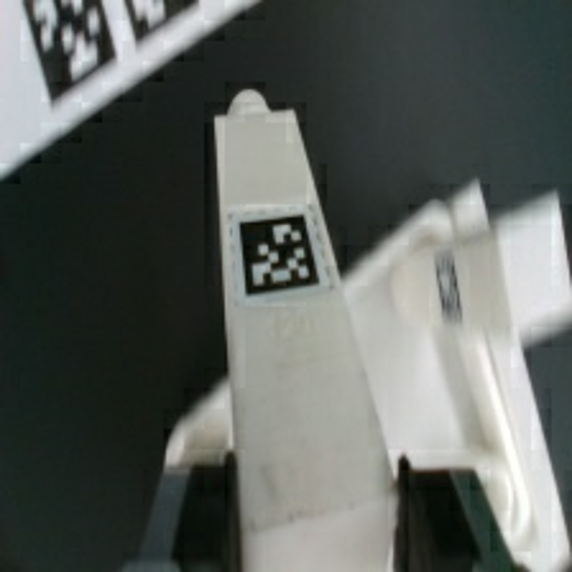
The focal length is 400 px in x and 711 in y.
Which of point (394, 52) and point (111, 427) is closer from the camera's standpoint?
point (111, 427)

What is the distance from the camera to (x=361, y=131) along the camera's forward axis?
287mm

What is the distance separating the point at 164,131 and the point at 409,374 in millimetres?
193

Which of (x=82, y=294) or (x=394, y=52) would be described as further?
(x=394, y=52)

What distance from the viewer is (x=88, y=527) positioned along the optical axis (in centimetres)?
26.2

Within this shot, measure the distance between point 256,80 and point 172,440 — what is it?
0.149 meters

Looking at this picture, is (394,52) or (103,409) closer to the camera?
(103,409)

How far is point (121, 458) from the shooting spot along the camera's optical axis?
0.265 metres

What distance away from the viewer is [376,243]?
11.22 inches

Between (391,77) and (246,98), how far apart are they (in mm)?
104

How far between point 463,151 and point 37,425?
30.8 cm

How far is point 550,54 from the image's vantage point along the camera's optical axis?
0.303m

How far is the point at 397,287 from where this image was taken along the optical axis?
28.6cm

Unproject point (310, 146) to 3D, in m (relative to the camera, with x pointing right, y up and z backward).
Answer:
(0.014, 0.053, -0.283)

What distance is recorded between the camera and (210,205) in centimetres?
27.6

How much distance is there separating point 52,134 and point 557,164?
0.355 metres

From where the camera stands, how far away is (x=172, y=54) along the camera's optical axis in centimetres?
27.5

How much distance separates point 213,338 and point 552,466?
9.81 inches

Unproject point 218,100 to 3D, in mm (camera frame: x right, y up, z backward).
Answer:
(-49, 70, -277)

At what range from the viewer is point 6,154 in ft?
0.859

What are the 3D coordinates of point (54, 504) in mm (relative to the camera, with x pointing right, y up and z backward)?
(-151, -81, -260)
